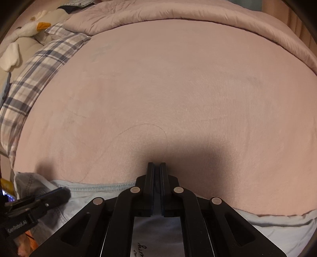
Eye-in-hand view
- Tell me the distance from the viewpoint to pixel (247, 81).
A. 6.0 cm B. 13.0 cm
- B.
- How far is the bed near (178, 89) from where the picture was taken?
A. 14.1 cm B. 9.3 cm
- A.
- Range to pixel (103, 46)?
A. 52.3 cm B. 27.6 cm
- B.
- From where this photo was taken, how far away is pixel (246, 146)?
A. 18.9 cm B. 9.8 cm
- B.
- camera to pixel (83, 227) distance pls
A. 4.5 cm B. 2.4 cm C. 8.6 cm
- A.
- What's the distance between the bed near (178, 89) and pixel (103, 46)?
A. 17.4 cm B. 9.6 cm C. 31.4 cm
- C.
